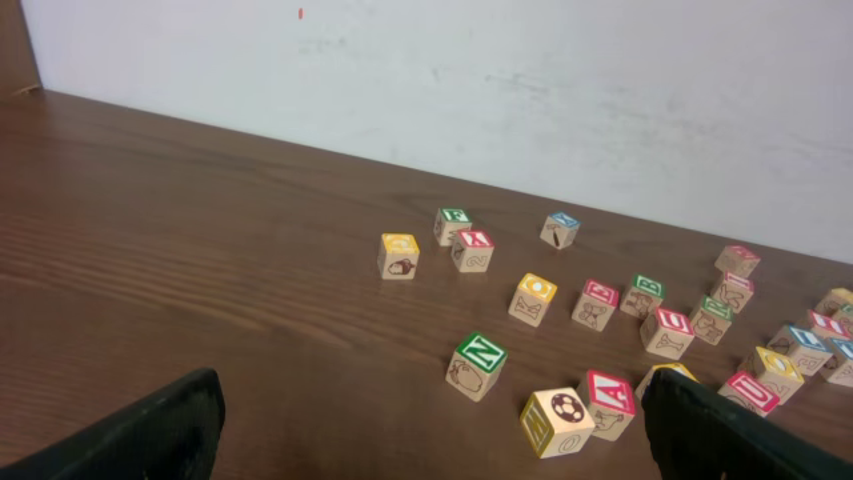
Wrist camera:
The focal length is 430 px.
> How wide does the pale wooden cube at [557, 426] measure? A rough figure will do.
4 cm.
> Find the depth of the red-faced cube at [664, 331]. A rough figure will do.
37 cm.
